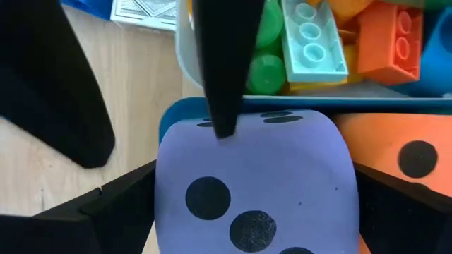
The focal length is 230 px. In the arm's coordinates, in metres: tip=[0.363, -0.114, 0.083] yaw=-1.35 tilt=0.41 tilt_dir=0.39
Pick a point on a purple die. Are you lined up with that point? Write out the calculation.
Purple die: pixel (256, 192)
Spot straight below the gripper: (249, 167)
Gap right in the picture ≈ 0.001 m
Gap up in the picture ≈ -0.004 m
Picture right, in the arm's axes = (cos(yaw), sin(yaw)) = (cos(-1.35), sin(-1.35)) = (0.219, -0.976)
Picture up, in the arm's axes = (-sin(yaw), cos(yaw)) = (0.976, 0.219)
Move = gap right × picture right + gap up × picture up = 0.001 × (0.219, -0.976) + (-0.004) × (0.976, 0.219) = (-0.004, -0.002) m
New position = tip + move = (0.363, -0.114) + (-0.004, -0.002) = (0.359, -0.116) m
Distance to move = √((-0.004)² + (-0.002)²) = 0.004 m
Lined up (within 0.02 m)? 0.004 < 0.02, so yes
